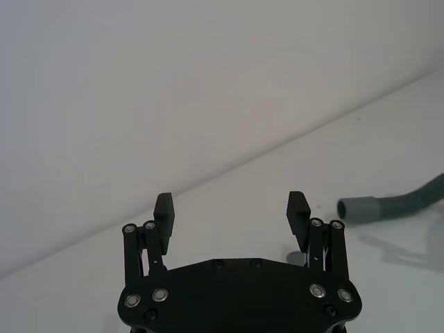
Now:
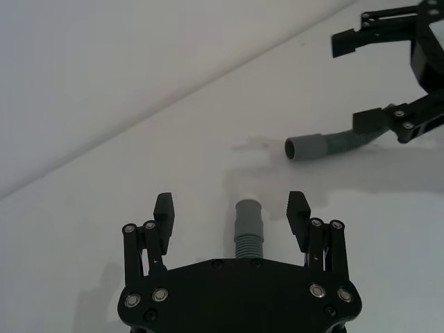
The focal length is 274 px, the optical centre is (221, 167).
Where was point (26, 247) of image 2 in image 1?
[114, 272]
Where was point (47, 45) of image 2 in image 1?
[157, 112]
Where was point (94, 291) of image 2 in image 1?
hidden
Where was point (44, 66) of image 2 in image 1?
[152, 127]
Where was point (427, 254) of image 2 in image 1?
out of view
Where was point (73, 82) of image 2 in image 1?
[170, 140]
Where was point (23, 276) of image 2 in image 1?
[109, 296]
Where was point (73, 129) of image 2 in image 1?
[163, 178]
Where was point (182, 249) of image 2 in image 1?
hidden
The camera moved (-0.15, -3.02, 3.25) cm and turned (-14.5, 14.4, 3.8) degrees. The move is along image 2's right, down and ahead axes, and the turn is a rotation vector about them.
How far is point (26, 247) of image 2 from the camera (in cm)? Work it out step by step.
In image 1: (114, 272)
Lens distortion: small
Corrected for the turn = (114, 272) rotated by (14.5, -14.4, -3.8) degrees = (41, 216)
Shift in y = 216 - 247 = -31 px
Pixels from centre = 216 - 167 = 49 px
Depth = (focal length × move down - pixels from centre × move ahead) / shift = (274 × (-3.02) - 49 × 3.25) / (-31) = (-827.48 - 159.25) / (-31) = -986.73 / (-31) = 31.8 cm
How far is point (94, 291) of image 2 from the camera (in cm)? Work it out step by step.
In image 1: hidden, so can't triangulate
Estimated depth ≈ 27.1 cm
